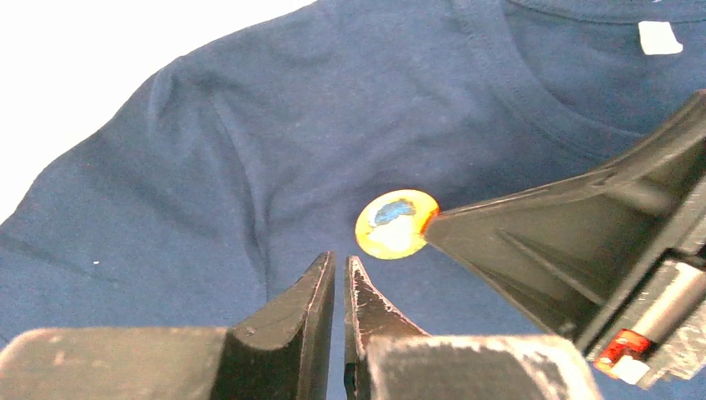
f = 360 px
Relative to the camera, the spot at pixel (407, 80) sits at a depth of 17.6 cm.
The distance from the camera to the spot at pixel (264, 109) is 17.7 cm.
In this image, the depth of the spot at pixel (51, 95) is roughly 17.2 cm.
The image puts the spot at pixel (680, 296) at a depth of 11.1 cm.
The spot at pixel (407, 80) and the spot at pixel (543, 164) are 8.3 cm apart.
Of the spot at pixel (537, 315) and the spot at pixel (543, 164), the one sitting further away is the spot at pixel (543, 164).
The spot at pixel (360, 338) appears at a camera distance of 6.9 cm.
